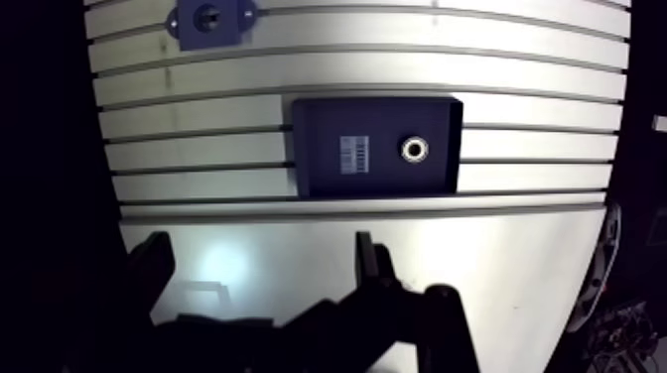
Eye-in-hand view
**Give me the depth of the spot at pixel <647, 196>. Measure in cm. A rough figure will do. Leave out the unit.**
155

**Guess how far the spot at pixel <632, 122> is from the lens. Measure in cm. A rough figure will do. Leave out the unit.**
138

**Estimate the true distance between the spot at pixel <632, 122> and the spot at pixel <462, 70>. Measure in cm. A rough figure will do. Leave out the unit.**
160

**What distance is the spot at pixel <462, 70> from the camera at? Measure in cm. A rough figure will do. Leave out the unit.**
45

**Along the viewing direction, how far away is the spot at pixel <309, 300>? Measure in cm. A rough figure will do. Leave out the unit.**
59

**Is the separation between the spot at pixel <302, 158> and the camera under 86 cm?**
yes

